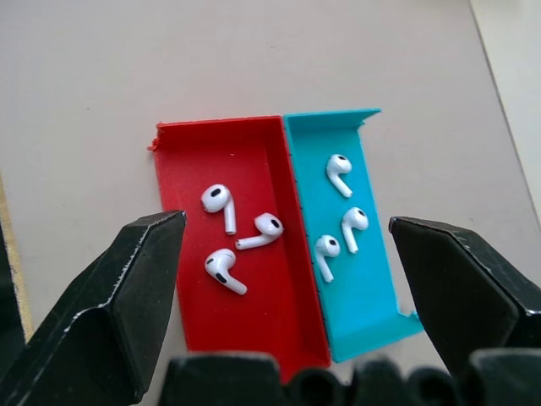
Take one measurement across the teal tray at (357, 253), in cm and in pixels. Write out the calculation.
Real span ≈ 14.9 cm
Opposite edges: (330, 111), (376, 348)
Span in pixels = √((376 - 330)² + (348 - 111)²) = 241 px
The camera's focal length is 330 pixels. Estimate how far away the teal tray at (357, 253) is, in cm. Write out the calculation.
Distance from the camera = focal length · real span / span in pixels = 330 · 14.9 / 241 = 20.4 cm
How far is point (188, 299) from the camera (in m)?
0.19
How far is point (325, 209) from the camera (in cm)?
22.9
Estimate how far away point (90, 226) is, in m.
0.18
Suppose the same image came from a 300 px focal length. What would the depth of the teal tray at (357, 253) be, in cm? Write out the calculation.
Distance from the camera = focal length · real span / span in pixels = 300 · 14.9 / 241 = 18.5 cm
